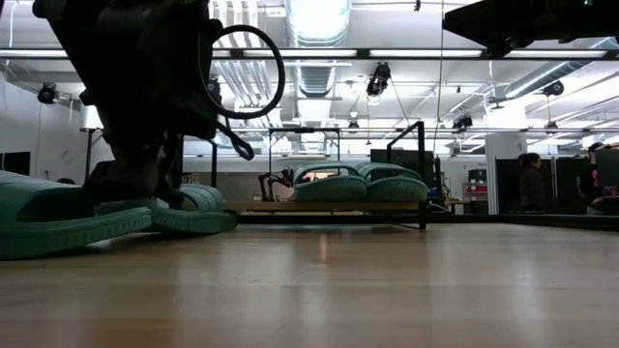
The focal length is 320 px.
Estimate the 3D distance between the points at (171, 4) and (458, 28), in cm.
34.1
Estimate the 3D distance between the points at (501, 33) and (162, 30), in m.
0.352
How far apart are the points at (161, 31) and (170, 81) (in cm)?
3.4
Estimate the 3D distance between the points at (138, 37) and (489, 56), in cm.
44.3
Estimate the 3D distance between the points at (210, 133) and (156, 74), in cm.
9.5
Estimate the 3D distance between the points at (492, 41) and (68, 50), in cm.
45.0
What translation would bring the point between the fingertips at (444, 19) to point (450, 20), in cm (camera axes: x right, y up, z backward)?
0.1, -0.8, 1.4
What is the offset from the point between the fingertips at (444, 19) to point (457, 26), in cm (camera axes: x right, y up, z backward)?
1.2, -1.4, 1.1
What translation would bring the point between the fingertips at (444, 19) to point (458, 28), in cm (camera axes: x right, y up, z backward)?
2.0, -0.8, -0.5
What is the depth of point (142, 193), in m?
0.263
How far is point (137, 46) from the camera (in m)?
0.215
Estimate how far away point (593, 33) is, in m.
0.348
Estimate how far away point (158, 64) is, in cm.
21.5
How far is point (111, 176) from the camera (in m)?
0.256
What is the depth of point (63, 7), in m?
0.239
